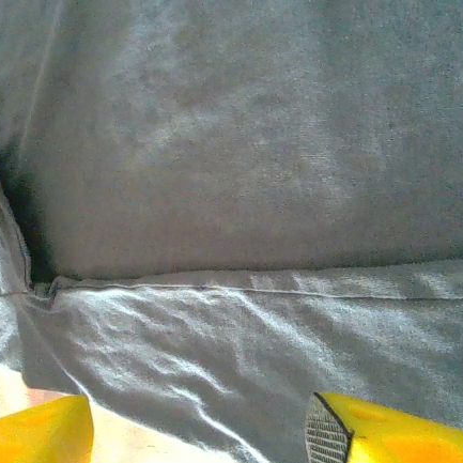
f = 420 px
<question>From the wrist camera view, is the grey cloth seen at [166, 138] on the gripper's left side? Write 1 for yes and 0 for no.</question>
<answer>1</answer>
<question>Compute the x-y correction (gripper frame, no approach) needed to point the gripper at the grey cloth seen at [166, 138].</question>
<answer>left 1.6 cm, up 3.1 cm</answer>
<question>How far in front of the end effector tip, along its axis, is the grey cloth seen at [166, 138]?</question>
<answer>15.9 cm</answer>
